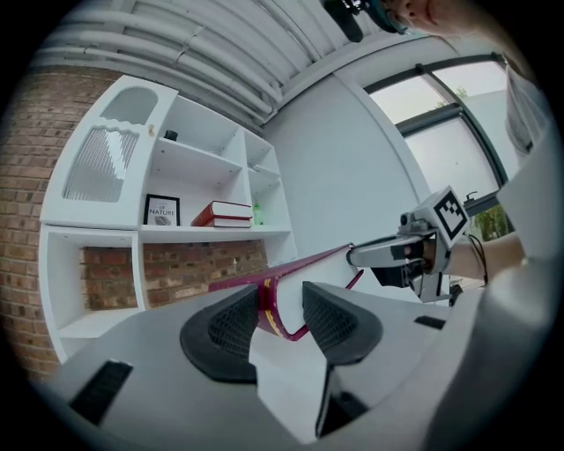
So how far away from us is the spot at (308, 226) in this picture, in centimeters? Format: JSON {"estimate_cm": 104.9}
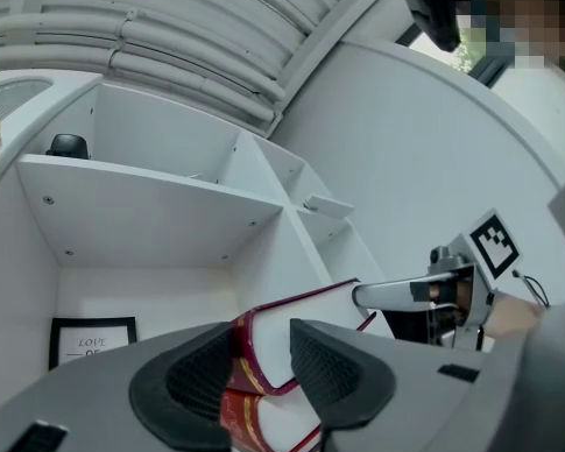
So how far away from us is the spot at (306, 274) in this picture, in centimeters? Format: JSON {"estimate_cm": 26.9}
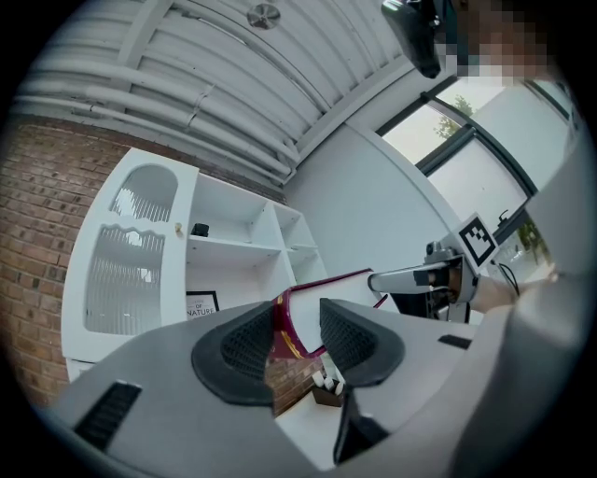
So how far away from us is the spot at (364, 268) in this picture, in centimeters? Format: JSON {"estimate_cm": 94.4}
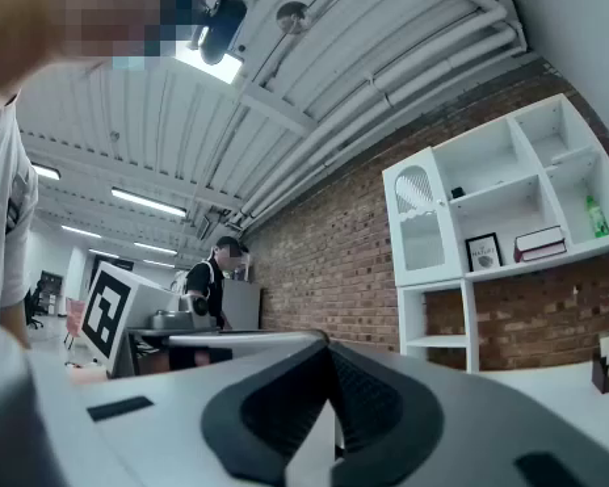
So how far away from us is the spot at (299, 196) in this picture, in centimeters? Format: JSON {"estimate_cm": 243.8}
